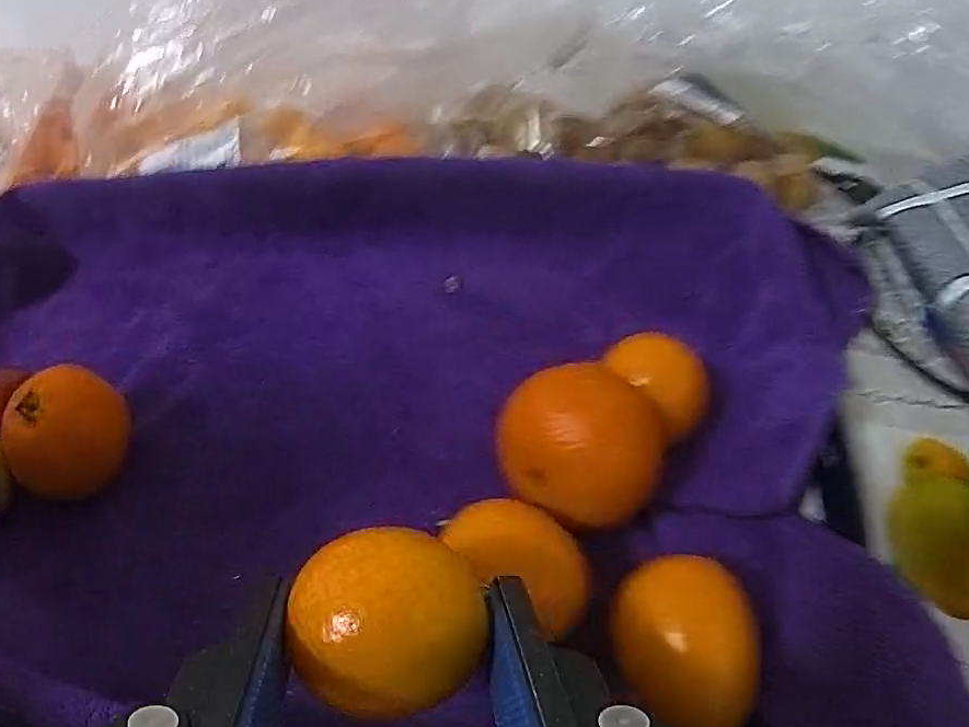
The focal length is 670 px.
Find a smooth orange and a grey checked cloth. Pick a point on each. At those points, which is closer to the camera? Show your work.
Smooth orange: pixel (389, 619), depth ~ 10.3 cm
Grey checked cloth: pixel (949, 243), depth ~ 17.1 cm
Compare the depths: 10.3 < 17.1
Closer: smooth orange
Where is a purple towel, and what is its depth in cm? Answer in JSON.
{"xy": [316, 343], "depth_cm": 22.7}
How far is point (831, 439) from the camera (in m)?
0.143
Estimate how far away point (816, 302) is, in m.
0.166
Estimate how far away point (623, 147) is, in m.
0.238
